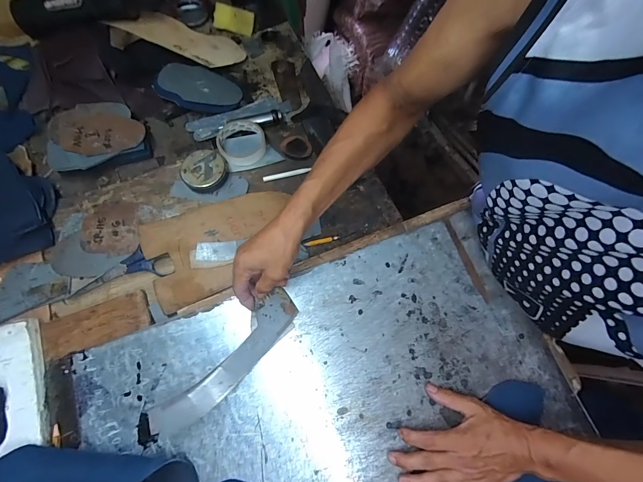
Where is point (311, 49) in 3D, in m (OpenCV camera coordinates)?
(-0.028, -0.521, 0.852)

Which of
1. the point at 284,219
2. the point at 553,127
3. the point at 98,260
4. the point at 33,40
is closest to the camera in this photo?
the point at 553,127

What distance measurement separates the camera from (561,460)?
34.3cm

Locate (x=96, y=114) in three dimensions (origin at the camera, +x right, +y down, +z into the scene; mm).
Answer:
(-409, -231, 571)

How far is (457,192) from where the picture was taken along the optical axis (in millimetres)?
1601

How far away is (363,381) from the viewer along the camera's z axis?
0.433 m

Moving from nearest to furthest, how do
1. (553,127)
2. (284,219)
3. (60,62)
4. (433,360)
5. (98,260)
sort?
(553,127)
(284,219)
(433,360)
(98,260)
(60,62)

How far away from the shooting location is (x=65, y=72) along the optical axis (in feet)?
1.863

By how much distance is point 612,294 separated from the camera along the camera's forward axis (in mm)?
262

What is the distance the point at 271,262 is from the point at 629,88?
1.099ft

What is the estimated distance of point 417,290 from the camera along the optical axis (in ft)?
1.545

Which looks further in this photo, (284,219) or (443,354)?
(443,354)

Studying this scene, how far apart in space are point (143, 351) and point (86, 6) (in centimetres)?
62.5

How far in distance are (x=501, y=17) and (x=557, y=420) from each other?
19.05 inches

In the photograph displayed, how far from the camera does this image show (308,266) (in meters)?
0.482

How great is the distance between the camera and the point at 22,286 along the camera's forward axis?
0.477 m

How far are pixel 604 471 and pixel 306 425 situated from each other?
32.3cm

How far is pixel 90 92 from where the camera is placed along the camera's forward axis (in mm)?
597

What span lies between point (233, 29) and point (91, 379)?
2.382 ft

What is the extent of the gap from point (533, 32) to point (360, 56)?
5.332 ft

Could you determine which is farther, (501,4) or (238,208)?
(238,208)

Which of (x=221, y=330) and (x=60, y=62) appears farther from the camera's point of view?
(x=60, y=62)

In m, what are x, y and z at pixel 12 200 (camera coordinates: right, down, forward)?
(-0.477, -0.063, 0.484)
